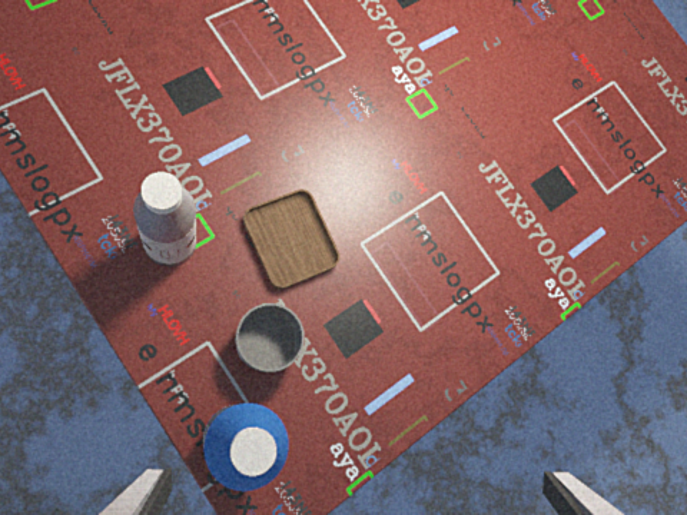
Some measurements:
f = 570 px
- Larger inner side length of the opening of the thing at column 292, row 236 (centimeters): 8.8 cm
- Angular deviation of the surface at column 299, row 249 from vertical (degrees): 90°
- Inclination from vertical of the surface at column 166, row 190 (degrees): 90°
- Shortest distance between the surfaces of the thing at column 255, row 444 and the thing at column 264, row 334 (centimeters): 3.3 cm
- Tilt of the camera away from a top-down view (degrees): 20°
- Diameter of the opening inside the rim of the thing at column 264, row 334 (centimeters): 6.1 cm
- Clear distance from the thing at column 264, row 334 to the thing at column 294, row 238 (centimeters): 2.4 cm
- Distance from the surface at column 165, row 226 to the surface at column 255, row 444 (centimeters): 19.4 cm
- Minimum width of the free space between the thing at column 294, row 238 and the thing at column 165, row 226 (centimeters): 5.2 cm
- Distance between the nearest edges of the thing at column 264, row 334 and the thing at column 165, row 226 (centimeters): 8.2 cm
